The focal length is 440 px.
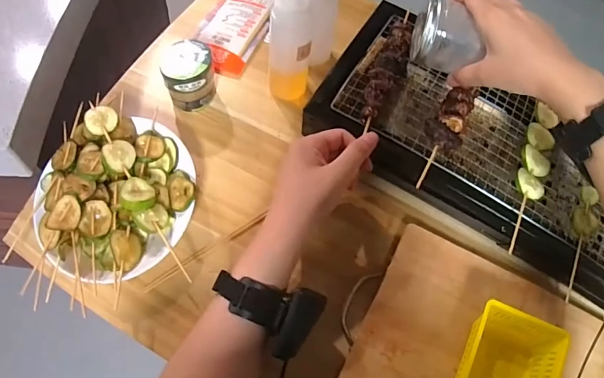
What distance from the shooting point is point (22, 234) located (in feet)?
1.547

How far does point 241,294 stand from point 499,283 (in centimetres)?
30.0

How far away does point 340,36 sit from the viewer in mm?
630

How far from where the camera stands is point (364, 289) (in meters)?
0.467

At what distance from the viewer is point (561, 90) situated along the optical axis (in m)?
0.315

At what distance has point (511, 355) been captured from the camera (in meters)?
0.429

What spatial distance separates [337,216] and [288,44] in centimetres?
20.5

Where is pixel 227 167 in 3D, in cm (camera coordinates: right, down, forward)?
(-8.9, -2.6, 52.1)

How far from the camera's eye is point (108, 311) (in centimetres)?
43.4

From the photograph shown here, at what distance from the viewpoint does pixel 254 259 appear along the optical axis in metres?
0.394

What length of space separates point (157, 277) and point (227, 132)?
19.9cm

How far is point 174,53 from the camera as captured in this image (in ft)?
1.917

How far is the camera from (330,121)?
48.7cm

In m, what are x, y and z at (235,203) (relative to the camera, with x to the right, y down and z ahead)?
(-0.077, 0.016, 0.504)

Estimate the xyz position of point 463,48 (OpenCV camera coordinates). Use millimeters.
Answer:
(169, -151, 422)
